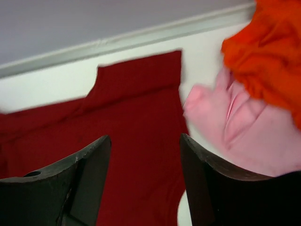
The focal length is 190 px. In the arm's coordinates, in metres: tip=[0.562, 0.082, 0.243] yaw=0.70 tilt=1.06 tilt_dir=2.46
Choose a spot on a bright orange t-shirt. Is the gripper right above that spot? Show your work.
Bright orange t-shirt: at (268, 52)
Where the gripper would land: (184, 141)
Error right in the picture: about 0.127 m
Error up in the picture: about 0.115 m
Picture right, in the arm's axes = (cos(yaw), sin(yaw)) = (cos(0.70), sin(0.70)) = (0.765, 0.644)
Picture up, in the arm's axes = (-sin(yaw), cos(yaw)) = (-0.644, 0.765)
Move = error right * picture right + error up * picture up = 0.127 * (0.765, 0.644) + 0.115 * (-0.644, 0.765) = (0.023, 0.170) m
New position = tip + move = (0.562, 0.082) + (0.023, 0.170) = (0.585, 0.252) m
Distance to move = sqrt(0.023^2 + 0.170^2) = 0.172 m
Lined up (within 0.02 m)? 0.172 >= 0.02, so no
